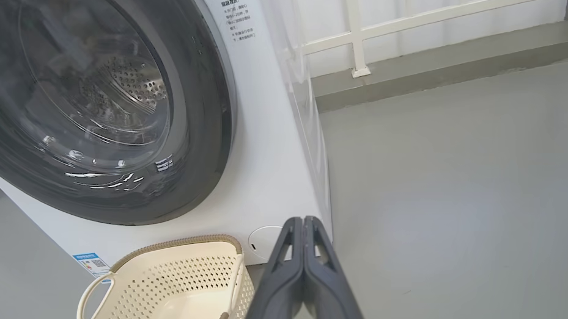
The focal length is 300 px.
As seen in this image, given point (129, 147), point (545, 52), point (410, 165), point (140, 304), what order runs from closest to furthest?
point (129, 147) → point (140, 304) → point (410, 165) → point (545, 52)

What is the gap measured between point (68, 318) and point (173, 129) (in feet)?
1.920

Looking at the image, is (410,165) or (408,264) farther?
(410,165)

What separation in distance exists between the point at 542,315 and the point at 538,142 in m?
0.474

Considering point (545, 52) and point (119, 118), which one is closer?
point (119, 118)

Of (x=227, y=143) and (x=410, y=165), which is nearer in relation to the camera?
(x=227, y=143)

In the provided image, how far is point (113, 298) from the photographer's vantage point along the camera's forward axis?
53.9 centimetres

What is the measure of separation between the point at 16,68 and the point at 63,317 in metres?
0.568

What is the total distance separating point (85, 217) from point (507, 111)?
1081mm

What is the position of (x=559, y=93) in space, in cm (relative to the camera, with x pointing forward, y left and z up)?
(83.4, -81.2, 19.6)

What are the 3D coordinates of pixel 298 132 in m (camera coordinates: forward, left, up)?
(0.441, -0.022, 0.039)

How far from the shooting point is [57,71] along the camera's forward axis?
43.1 centimetres

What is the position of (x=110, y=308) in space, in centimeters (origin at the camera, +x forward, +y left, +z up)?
(52.6, 31.4, -27.2)

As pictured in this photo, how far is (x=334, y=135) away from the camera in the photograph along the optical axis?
1017mm

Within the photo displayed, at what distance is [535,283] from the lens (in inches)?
16.79

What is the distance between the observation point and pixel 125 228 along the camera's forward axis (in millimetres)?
577

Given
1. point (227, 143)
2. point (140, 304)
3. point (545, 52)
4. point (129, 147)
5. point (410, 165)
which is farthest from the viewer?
point (545, 52)

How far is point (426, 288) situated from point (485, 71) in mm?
930

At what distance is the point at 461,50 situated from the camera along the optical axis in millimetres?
1134

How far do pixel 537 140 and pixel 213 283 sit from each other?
82.9cm

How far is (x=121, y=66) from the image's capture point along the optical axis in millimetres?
413

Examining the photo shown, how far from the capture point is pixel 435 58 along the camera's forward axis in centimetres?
113.5

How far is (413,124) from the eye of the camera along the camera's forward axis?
0.934m
